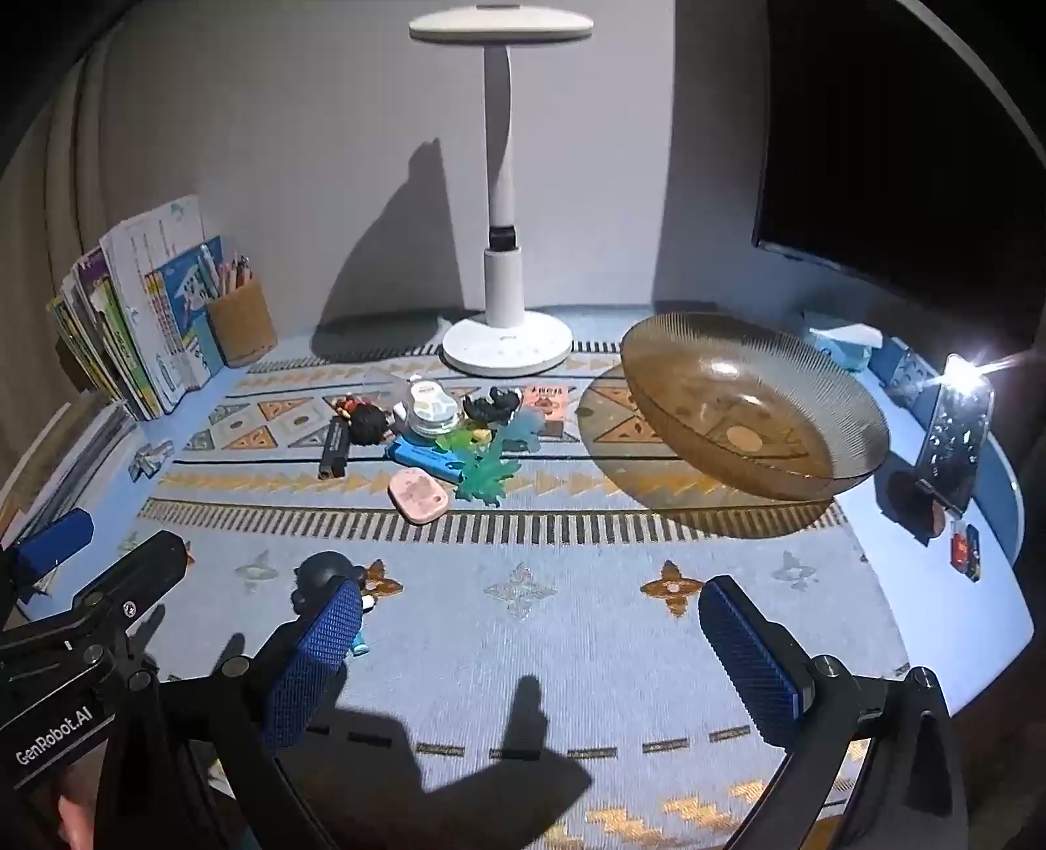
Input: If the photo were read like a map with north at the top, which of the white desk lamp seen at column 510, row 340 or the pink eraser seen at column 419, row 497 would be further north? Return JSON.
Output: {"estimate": "the white desk lamp"}
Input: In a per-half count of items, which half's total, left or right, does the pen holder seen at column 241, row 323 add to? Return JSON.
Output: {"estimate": "left"}
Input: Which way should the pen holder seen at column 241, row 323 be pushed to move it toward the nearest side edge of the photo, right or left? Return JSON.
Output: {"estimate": "left"}
